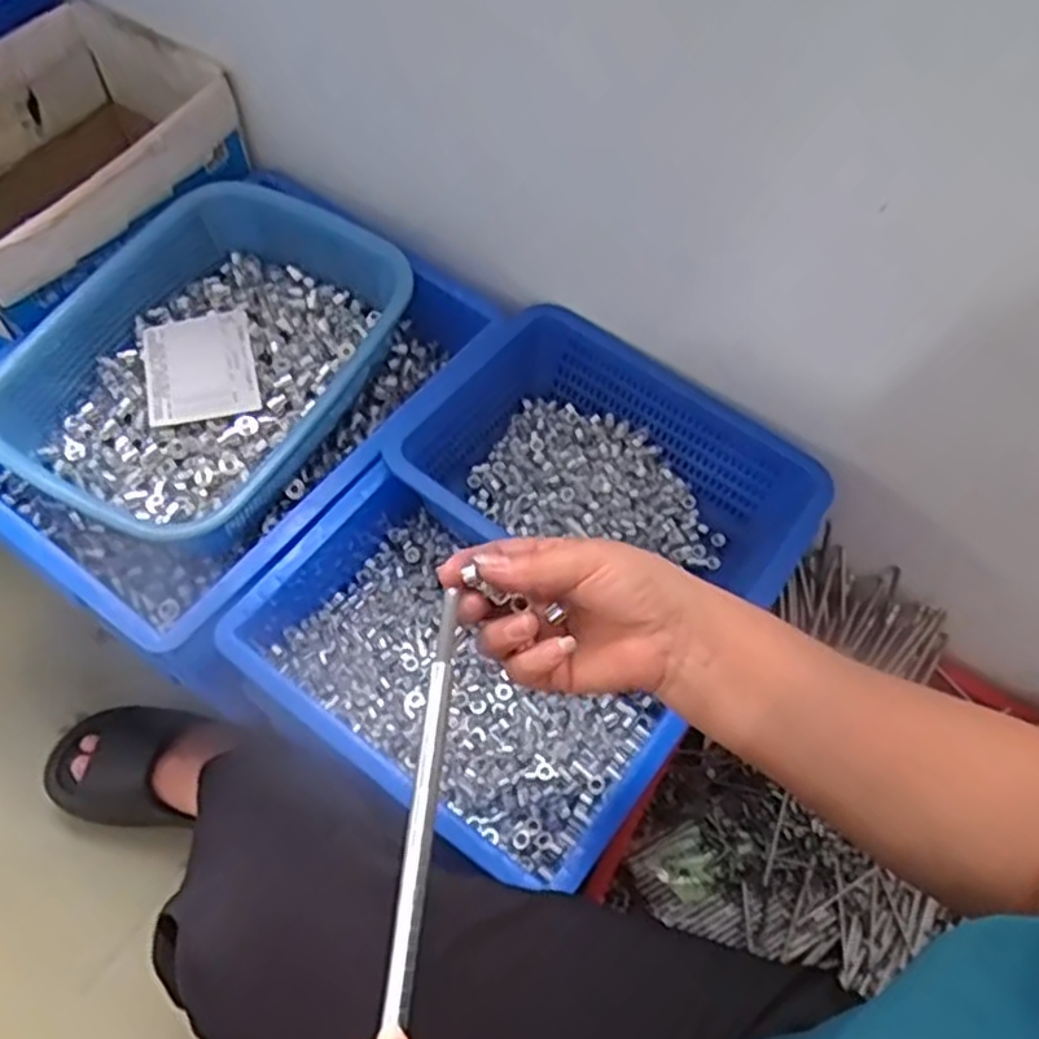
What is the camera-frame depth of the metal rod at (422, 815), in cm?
38.1
